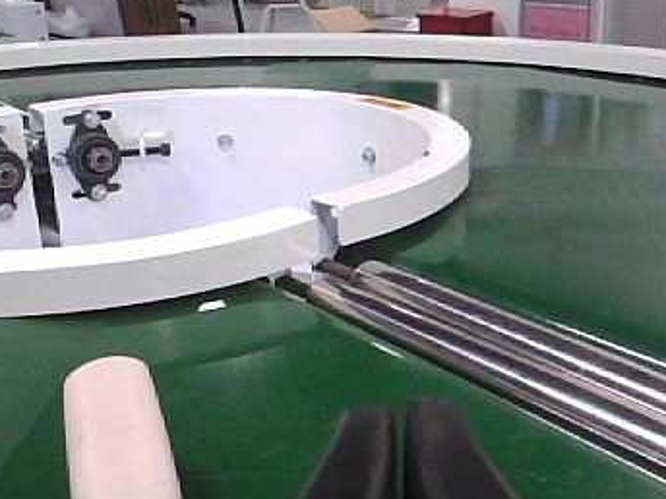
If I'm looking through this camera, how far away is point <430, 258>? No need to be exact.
29 inches or so.
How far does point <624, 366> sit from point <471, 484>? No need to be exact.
It's about 19 inches.
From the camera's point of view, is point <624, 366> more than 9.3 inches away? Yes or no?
yes
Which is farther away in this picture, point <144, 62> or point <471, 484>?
That would be point <144, 62>.
